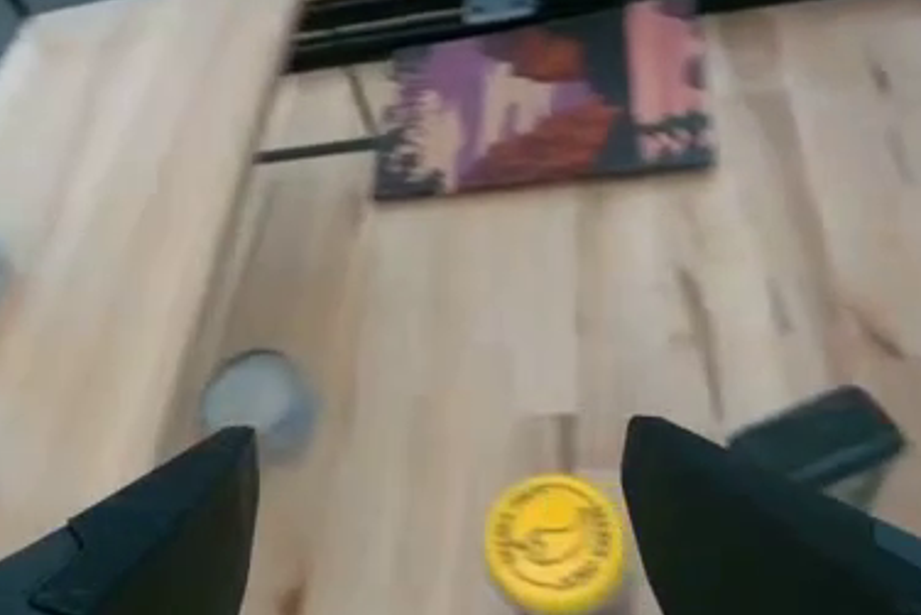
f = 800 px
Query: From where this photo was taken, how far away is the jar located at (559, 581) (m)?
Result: Roughly 0.259 metres.
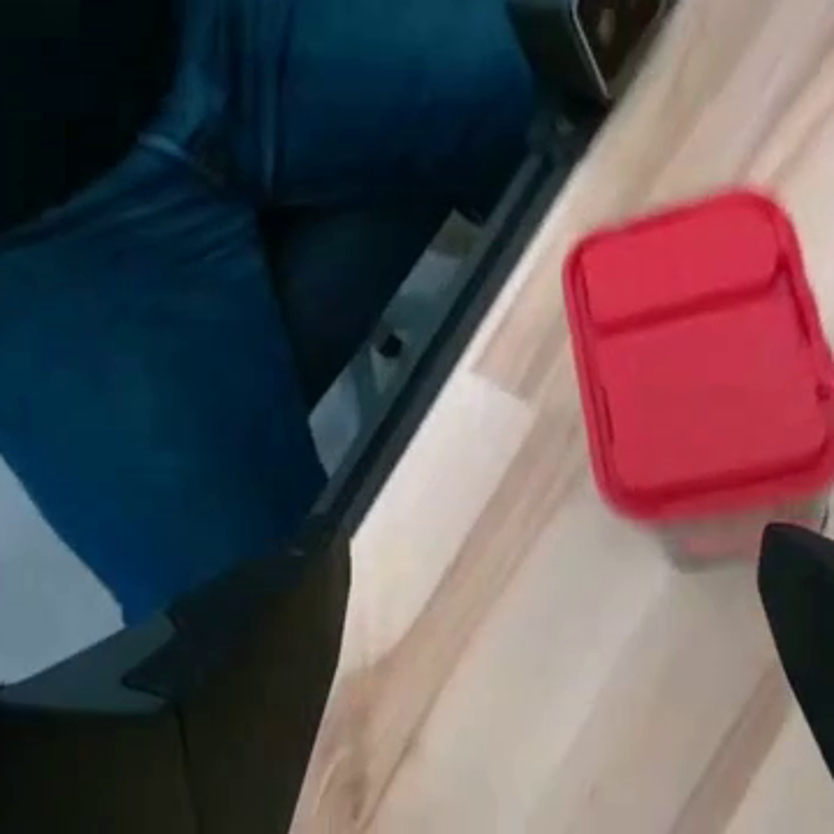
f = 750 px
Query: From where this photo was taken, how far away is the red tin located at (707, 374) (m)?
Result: Roughly 0.143 metres.
